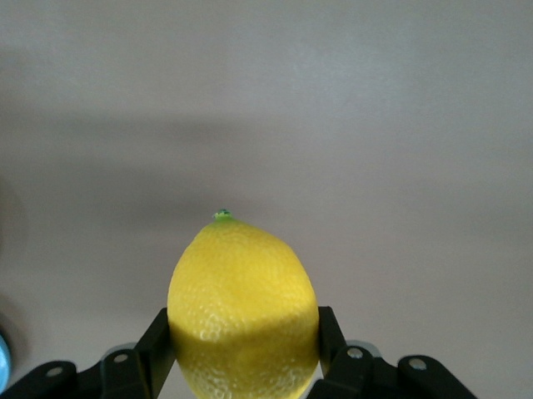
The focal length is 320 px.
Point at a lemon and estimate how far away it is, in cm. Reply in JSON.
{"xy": [243, 309], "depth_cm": 12.3}
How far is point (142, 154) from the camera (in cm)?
41.6
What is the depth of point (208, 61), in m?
0.385
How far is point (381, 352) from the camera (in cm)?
51.0
